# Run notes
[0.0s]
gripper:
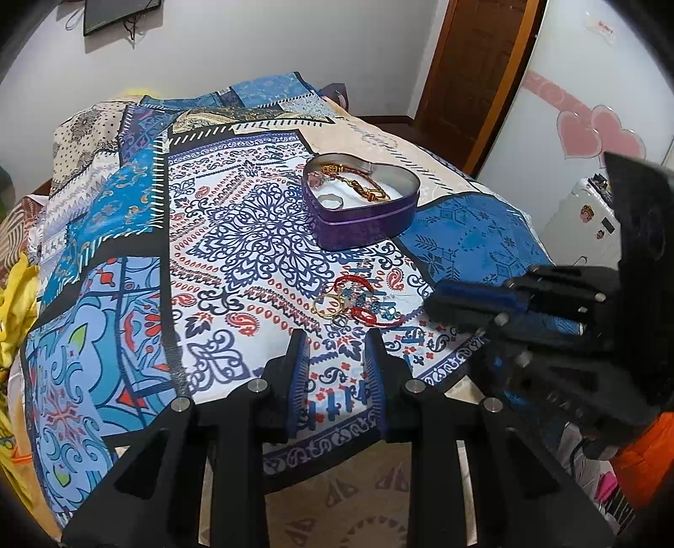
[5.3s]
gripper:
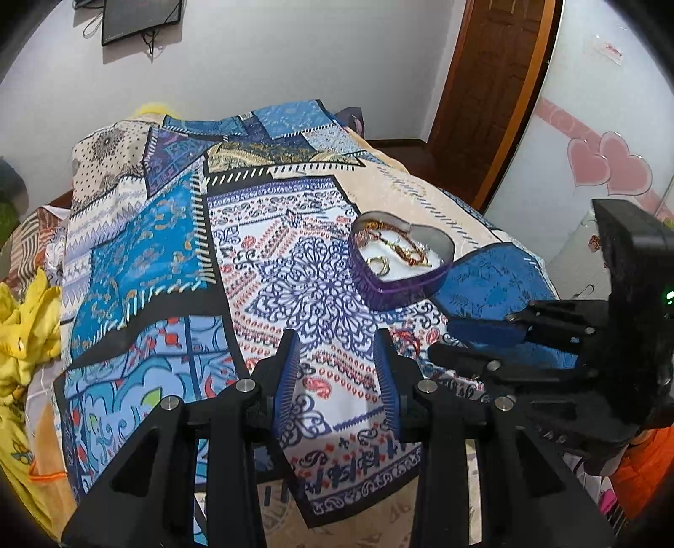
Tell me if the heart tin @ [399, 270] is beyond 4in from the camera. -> yes
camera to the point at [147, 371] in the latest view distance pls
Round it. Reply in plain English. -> Maybe 5in.
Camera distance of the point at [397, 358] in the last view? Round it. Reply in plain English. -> Looks like 4in.
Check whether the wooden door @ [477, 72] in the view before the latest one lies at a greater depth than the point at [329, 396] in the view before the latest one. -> yes
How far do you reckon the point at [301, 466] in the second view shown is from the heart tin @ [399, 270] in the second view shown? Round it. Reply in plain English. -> It comes to 7in.
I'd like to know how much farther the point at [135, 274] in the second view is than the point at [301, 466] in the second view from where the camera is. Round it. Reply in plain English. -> It's 3in farther away.
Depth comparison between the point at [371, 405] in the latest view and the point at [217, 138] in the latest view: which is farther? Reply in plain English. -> The point at [217, 138] in the latest view, by depth.
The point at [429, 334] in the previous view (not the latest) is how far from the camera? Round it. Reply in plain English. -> Roughly 6in from the viewpoint.
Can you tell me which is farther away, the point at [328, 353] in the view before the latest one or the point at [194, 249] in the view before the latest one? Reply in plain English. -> Probably the point at [194, 249] in the view before the latest one.
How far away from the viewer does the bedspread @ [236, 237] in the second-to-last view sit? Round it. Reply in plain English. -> About 7in.
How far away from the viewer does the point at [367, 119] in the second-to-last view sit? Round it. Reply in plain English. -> 71in, roughly.
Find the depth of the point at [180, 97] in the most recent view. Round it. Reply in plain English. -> The depth is 35in.
